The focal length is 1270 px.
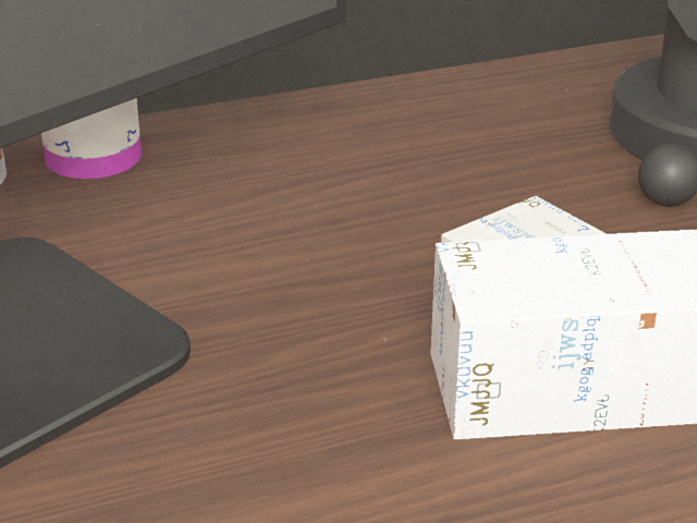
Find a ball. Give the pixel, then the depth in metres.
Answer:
(669,174), 0.784 metres

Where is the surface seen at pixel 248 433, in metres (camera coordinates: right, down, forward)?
(-0.049, 0.084, 0.618)

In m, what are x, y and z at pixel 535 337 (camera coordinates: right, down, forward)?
(0.086, 0.035, 0.586)

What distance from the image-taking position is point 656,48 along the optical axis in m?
1.033

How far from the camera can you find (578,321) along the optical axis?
58.4 cm

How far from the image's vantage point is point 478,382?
0.596 meters

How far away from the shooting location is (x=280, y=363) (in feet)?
2.186

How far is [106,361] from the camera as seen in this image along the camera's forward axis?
651mm

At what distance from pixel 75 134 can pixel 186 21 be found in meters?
0.178

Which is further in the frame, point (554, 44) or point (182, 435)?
point (554, 44)

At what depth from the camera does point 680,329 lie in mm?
592

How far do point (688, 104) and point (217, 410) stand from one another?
16.01 inches

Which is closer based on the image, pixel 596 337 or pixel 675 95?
pixel 596 337

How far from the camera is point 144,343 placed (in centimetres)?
66.4

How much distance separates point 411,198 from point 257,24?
0.166 m

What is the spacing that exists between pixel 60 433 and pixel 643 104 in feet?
1.509

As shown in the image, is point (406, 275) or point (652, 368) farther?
point (406, 275)

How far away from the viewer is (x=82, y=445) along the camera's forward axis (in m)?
0.610
